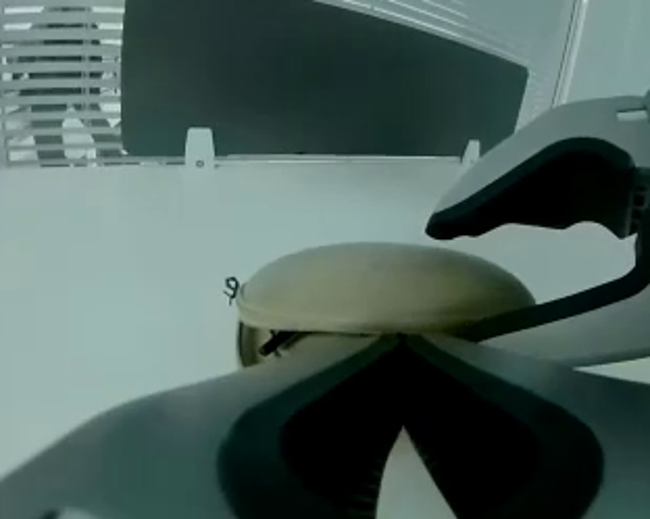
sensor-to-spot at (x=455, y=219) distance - 0.128 m.
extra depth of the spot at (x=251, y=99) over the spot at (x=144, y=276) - 0.174 m.
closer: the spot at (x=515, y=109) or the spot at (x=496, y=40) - The spot at (x=496, y=40).
